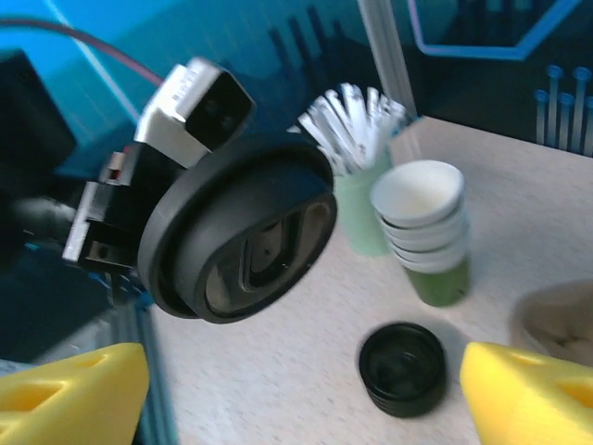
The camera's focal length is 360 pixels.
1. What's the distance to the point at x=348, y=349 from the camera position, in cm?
~46.6cm
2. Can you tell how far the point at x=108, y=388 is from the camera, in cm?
~7.7cm
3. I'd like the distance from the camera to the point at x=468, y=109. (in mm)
~689mm
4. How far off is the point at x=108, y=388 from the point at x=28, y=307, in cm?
~77.1cm
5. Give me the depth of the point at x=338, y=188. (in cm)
~48.9cm
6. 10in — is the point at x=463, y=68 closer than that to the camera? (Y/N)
N
